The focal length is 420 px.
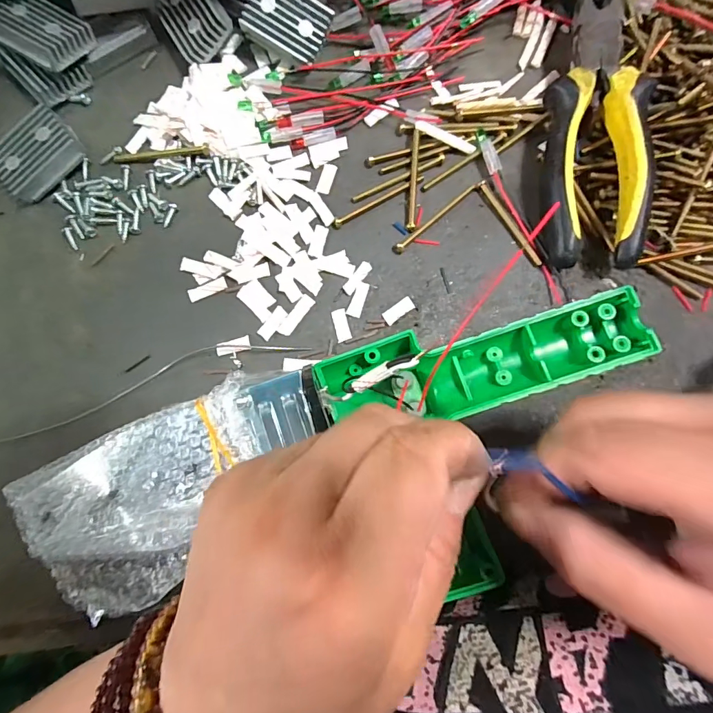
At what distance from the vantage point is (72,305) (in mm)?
222

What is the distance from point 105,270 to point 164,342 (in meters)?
0.06

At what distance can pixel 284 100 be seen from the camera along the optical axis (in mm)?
236

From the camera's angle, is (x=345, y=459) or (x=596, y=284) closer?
(x=345, y=459)

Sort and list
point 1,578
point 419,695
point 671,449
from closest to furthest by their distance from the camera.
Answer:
1. point 671,449
2. point 419,695
3. point 1,578

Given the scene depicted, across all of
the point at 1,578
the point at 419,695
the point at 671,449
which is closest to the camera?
the point at 671,449

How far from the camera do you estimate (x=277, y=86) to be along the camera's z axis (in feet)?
0.78

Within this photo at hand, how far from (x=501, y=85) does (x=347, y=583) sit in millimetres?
268

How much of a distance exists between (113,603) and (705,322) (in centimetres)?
32.6

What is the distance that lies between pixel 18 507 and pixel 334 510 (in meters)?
0.18

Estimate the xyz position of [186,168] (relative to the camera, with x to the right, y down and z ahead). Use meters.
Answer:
(-0.098, -0.108, 0.230)

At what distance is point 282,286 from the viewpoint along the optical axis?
0.22 meters

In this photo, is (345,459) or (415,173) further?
(415,173)

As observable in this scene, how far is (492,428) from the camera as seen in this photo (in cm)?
21.7

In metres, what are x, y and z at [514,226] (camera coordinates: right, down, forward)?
(0.086, -0.071, 0.232)

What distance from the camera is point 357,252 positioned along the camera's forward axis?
23.0 centimetres

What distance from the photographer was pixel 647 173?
207mm

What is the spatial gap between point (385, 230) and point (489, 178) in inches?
2.62

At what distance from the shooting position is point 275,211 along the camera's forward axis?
231 millimetres

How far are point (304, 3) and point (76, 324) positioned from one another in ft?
0.71

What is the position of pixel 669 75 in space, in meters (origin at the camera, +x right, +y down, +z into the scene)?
(0.169, -0.153, 0.233)

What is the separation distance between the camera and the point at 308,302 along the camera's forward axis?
225 mm

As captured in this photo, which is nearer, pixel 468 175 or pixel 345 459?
pixel 345 459
